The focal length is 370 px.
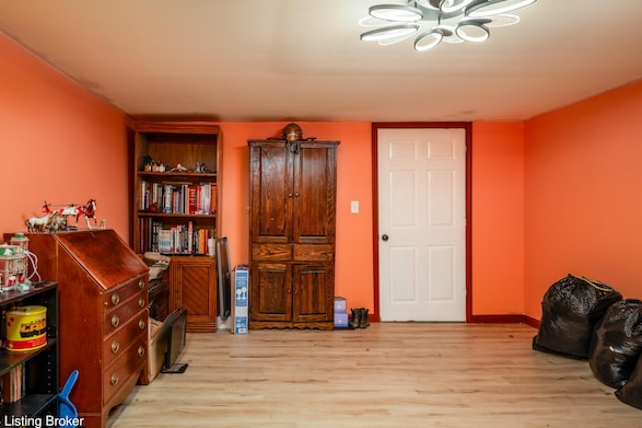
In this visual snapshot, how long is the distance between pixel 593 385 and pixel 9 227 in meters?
4.01

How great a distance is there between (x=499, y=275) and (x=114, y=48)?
4307mm

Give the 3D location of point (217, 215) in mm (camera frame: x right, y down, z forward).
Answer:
(-1112, 11, 3918)

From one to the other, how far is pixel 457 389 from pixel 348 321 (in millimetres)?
1584

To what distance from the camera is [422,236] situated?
4313 millimetres

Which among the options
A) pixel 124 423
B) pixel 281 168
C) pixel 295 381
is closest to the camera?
pixel 124 423

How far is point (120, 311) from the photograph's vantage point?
7.03ft

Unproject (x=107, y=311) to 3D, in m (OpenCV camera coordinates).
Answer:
(-1.15, 0.52, 1.97)

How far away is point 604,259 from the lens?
328cm

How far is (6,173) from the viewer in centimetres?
208

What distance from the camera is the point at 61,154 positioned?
8.72 feet

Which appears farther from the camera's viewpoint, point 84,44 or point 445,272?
point 445,272

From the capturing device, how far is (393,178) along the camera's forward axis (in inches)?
169

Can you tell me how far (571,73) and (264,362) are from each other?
325 cm

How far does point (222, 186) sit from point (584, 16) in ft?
11.3

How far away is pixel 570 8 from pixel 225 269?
3.52m

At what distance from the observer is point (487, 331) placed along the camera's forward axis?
3.99 m

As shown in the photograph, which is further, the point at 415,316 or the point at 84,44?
the point at 415,316

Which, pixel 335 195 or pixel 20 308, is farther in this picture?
pixel 335 195

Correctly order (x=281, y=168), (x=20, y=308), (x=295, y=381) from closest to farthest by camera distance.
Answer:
(x=20, y=308) → (x=295, y=381) → (x=281, y=168)

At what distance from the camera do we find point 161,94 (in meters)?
3.17

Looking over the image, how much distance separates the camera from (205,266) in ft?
12.5

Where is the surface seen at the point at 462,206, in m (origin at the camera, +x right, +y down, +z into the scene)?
(1.64, -0.09, 4.34)
